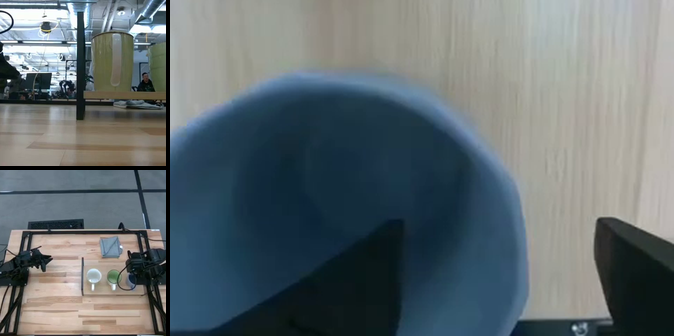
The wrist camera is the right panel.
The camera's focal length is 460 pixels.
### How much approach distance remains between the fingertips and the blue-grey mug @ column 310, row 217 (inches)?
About 2.8 in.

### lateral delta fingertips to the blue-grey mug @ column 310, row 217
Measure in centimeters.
Around 7.2 cm to the left.

